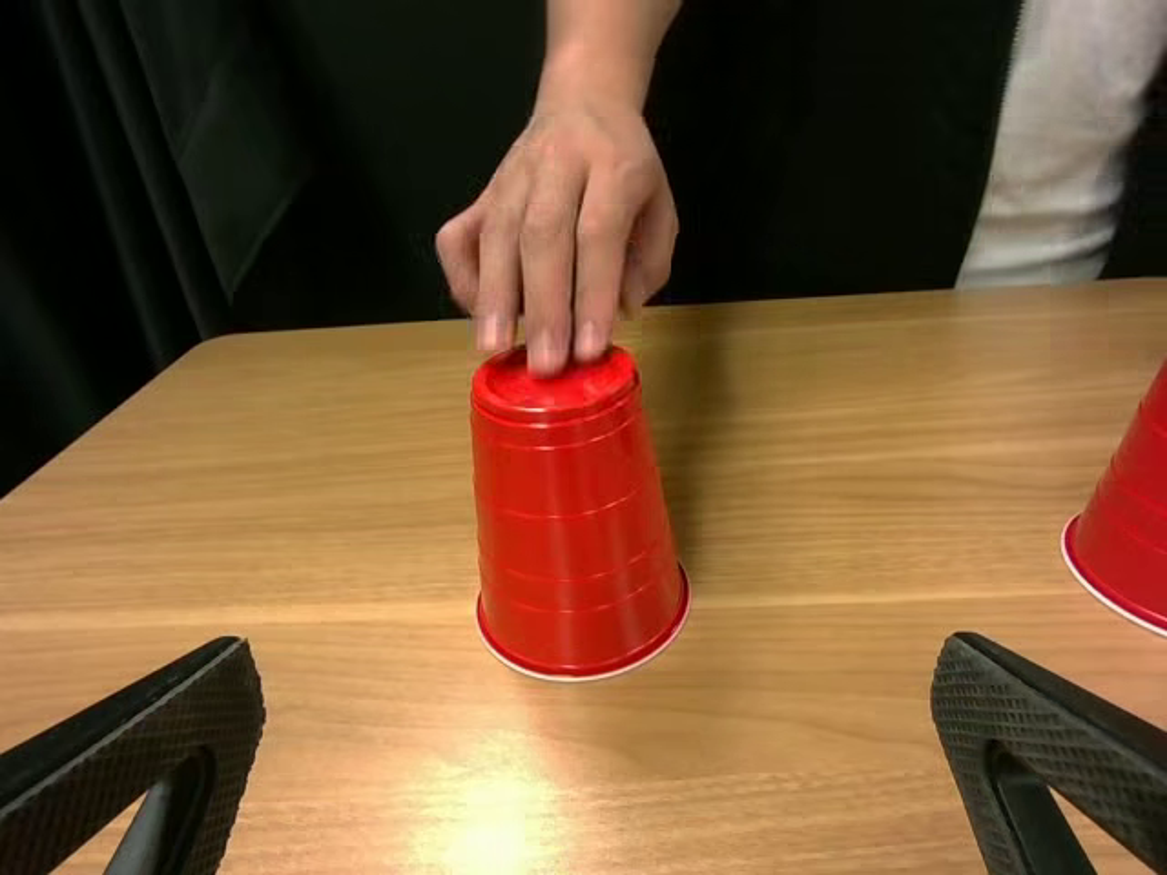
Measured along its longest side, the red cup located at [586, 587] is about 0.12 meters.
